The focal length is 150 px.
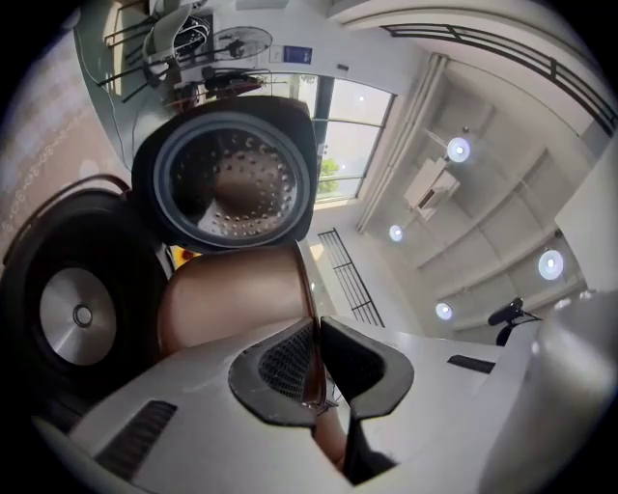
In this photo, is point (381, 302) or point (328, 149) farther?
point (381, 302)

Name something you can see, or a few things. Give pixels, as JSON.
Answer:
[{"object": "copper-sided pot", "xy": [233, 300]}]

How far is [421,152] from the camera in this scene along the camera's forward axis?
343.5 centimetres

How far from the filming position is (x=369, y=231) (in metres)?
6.070

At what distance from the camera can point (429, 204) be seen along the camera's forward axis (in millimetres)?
2981

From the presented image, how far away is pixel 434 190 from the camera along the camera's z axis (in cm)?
266.6

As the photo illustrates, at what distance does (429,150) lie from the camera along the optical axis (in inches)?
124.99

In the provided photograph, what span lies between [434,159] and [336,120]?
3.020 metres

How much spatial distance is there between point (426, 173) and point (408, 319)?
4.801 meters

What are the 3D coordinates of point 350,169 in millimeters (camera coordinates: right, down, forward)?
(1058, -2320, 4039)

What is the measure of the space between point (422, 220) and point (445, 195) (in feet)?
5.301

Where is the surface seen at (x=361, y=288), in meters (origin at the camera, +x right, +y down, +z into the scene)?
(1.618, 1.438, 4.832)

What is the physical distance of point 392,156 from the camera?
3.417 m

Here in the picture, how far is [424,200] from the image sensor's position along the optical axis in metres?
2.948

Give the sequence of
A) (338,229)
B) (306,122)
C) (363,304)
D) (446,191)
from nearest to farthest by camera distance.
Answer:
1. (306,122)
2. (446,191)
3. (363,304)
4. (338,229)

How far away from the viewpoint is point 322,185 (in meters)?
4.265

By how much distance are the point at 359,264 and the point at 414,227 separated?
246.7 cm

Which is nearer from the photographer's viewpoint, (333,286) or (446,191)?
(446,191)
